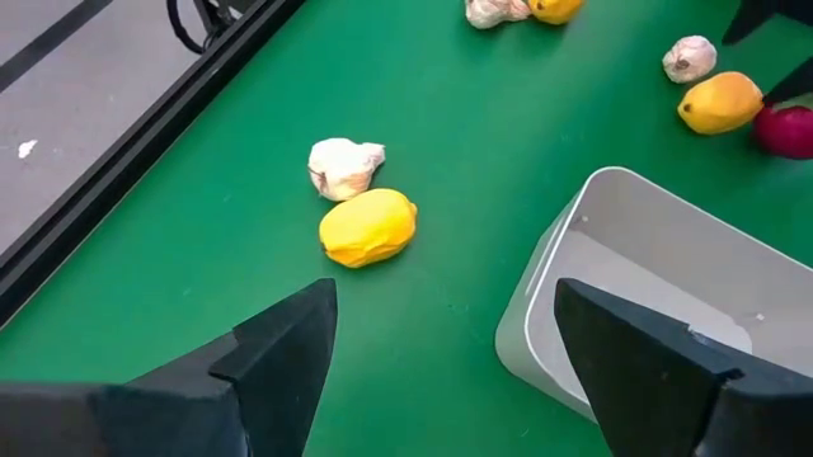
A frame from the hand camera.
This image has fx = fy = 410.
To line the off-white garlic bulb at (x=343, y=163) up with the gripper, the robot's other arm would have to move it in this image to the right.
Along the image's vertical axis, the white basket at (x=630, y=240) is displaced from the off-white garlic bulb in this direction: down.
In this shot, the vertical image direction of the yellow lemon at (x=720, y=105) with respect to the small yellow lemon-shaped toy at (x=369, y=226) is up.
To be in the horizontal centre of the wrist-camera image, the yellow lemon would need to be nudged to the left.
To reach the white basket at (x=630, y=240), the small yellow lemon-shaped toy would have to move horizontally in the image, toward the right.
